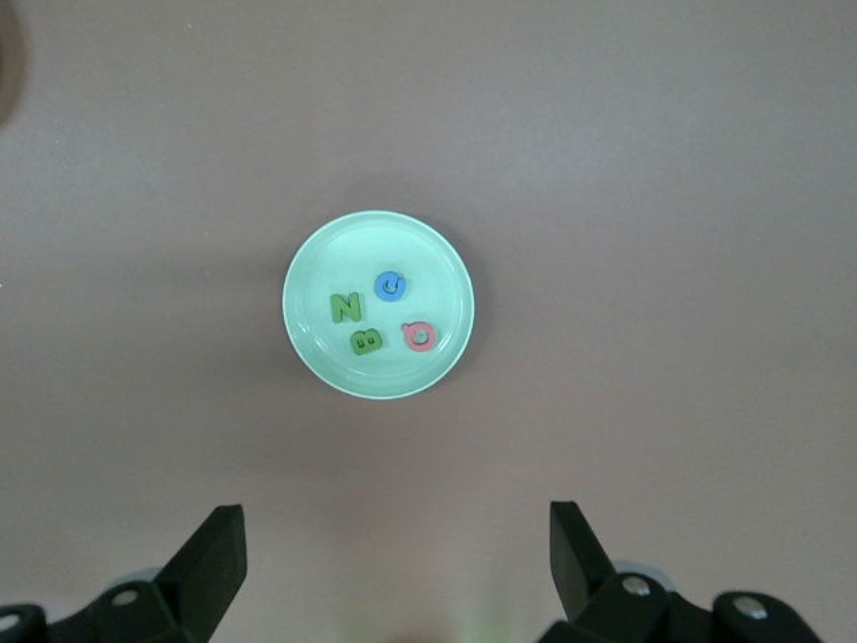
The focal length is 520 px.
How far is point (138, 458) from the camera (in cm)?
61.6
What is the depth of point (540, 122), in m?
0.510
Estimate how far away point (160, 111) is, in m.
0.522
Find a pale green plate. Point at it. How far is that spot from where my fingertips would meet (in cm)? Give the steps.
Where the fingertips would meet: at (397, 512), depth ≈ 16.4 cm
Pale green plate: at (350, 334), depth ≈ 56.4 cm
Ahead = object depth - fingertip depth = 56.4 - 16.4 = 40.0 cm
Right of the fingertips ≈ -7.7 cm
Down from the fingertips ≈ -4.8 cm
Total distance = sqrt(ahead^2 + right^2 + down^2) = sqrt(40.0^2 + (-7.7)^2 + (-4.8)^2) = 41.0 cm
